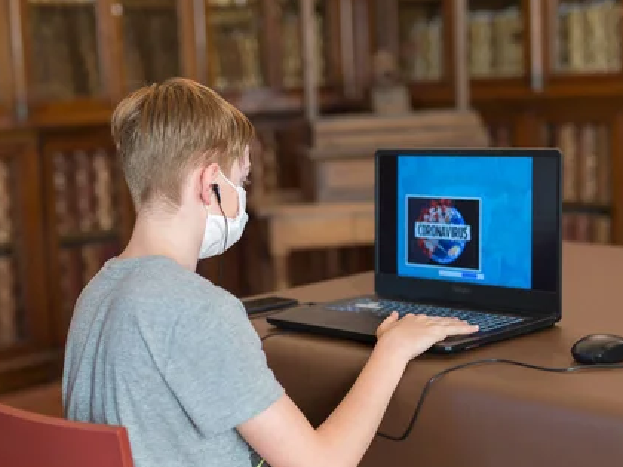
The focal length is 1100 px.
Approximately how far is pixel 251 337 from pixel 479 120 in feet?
11.2

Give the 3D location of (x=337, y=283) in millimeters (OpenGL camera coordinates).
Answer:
(51, -100, -2178)

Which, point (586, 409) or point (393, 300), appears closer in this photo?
point (586, 409)

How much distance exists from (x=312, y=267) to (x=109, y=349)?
396 centimetres

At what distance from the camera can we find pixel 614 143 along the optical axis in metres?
4.64

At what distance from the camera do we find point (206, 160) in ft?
4.70

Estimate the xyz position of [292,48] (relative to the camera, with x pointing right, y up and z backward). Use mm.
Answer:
(-88, 877, -5176)

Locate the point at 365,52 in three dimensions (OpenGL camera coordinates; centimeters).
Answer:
(27, 90, -545)

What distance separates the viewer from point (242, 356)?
1.31 metres

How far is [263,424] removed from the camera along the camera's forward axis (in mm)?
1321

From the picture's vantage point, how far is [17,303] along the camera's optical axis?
14.4 ft

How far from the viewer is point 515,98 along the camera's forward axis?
4934mm

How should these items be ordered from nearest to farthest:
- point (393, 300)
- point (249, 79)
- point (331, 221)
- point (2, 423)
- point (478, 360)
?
point (2, 423) → point (478, 360) → point (393, 300) → point (331, 221) → point (249, 79)

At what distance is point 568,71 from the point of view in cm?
475

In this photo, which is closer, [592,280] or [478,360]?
[478,360]

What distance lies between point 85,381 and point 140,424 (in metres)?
0.12

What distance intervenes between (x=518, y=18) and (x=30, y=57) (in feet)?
7.10

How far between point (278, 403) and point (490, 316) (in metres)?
0.52

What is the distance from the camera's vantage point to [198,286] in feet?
4.41

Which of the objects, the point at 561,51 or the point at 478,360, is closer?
the point at 478,360

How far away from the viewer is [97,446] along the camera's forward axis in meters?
1.14

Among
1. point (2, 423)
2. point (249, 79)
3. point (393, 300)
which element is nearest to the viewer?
point (2, 423)

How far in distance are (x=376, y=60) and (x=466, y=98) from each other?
0.44 m
